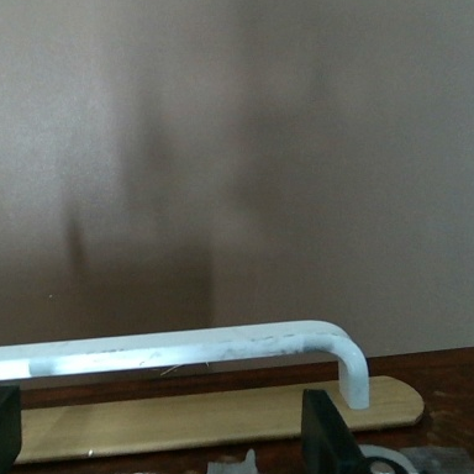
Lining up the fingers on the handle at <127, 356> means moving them 0.5 inches to the left and 0.6 inches up.
